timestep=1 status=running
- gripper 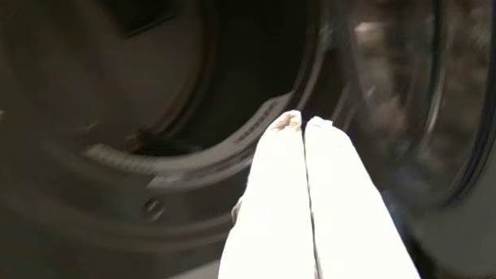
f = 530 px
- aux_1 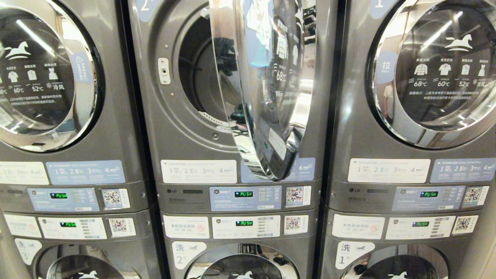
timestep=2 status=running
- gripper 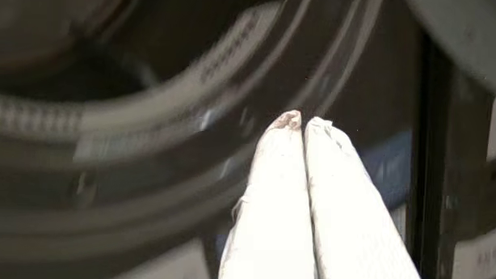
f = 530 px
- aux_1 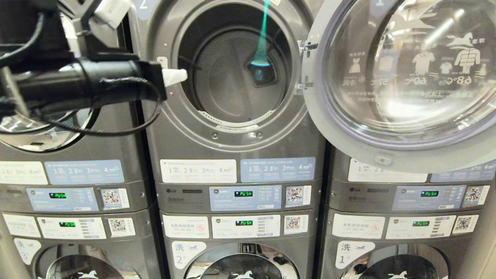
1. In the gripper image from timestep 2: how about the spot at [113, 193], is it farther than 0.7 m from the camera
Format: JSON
{"value": false}
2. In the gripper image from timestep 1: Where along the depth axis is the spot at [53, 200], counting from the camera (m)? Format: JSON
{"value_m": 0.588}
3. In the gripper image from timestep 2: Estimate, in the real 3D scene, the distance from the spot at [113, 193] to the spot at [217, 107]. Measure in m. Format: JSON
{"value_m": 0.130}
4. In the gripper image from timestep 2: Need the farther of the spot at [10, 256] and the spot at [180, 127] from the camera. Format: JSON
{"value": "spot at [180, 127]"}
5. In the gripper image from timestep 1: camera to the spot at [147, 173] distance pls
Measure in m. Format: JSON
{"value_m": 0.656}
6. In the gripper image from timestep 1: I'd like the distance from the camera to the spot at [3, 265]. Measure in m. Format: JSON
{"value_m": 0.561}
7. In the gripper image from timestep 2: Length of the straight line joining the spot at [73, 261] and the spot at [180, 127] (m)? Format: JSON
{"value_m": 0.156}
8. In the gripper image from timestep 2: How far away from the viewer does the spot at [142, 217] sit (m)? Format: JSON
{"value_m": 0.486}
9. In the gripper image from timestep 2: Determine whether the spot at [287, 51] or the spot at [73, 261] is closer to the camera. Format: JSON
{"value": "spot at [73, 261]"}
